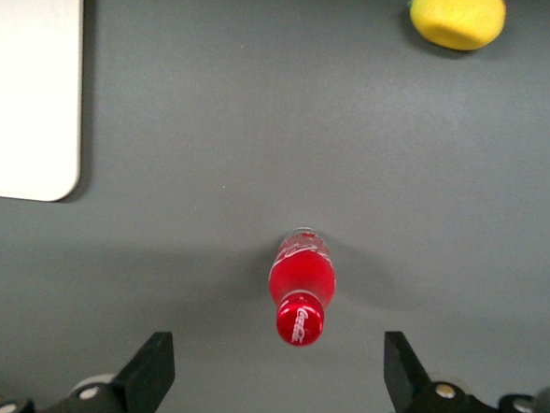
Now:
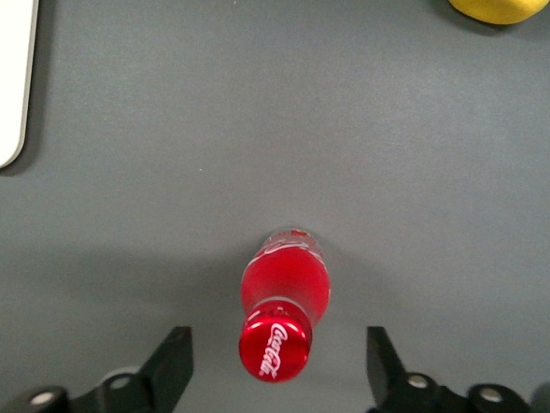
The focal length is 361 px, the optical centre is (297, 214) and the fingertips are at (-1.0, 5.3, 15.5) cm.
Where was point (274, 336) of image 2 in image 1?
[299, 316]
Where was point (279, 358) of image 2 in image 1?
[303, 330]
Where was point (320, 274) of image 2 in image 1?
[327, 270]
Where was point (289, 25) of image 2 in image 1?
[287, 62]
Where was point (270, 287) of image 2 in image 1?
[292, 283]
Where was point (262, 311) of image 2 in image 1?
[290, 300]
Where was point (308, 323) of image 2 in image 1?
[321, 307]
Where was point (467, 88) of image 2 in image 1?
[439, 104]
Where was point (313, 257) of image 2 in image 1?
[321, 257]
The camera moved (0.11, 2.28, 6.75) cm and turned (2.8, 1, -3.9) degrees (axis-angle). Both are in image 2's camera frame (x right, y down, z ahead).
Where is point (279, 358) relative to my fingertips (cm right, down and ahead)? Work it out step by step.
In image 1: (303, 330)
Lens distortion: small
With the camera's turn undone = (303, 330) rotated by (-2.8, -1, 3.9) degrees = (288, 350)
Disparity in x = 288 − 279 = 9 px, too small to triangulate
Depth by eye ≈ 14.8 cm
Right of the camera = (x − centre x) × depth / focal length = (279 − 297) × 14.8 / 361 = -0.7 cm
Down from the camera = (y − centre y) × depth / focal length = (358 − 214) × 14.8 / 361 = 5.9 cm
Offset = (right, down, depth) − fingertips = (-0.7, 5.9, 14.8) − (-1.0, 5.3, 15.5) = (0.3, 0.6, -0.7) cm
Would the fingertips close on that exact spot? yes
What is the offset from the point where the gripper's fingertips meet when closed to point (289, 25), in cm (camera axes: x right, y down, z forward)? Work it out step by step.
In image 1: (287, 62)
Lens distortion: small
With the camera's turn undone = (287, 62) rotated by (-2.8, -1, 3.9) degrees = (291, 82)
Disparity in y = 82 − 25 = 57 px
Pixels from centre = 82 − 214 = -132 px
Depth = (focal length × move down − pixels from centre × move ahead) / disparity = (361 × 2.28 − (-132) × 6.75) / 57 = (823.08 − (-891)) / 57 = 1714.08 / 57 = 30.1 cm
Right of the camera = (x − centre x) × depth / focal length = (289 − 297) × 30.1 / 361 = -0.7 cm
Down from the camera = (y − centre y) × depth / focal length = (25 − 214) × 30.1 / 361 = -15.8 cm
Offset = (right, down, depth) − fingertips = (-0.7, -15.8, 30.1) − (-1.0, 5.3, 15.5) = (0.3, -21.1, 14.6) cm
Would the fingertips close on that exact spot? no
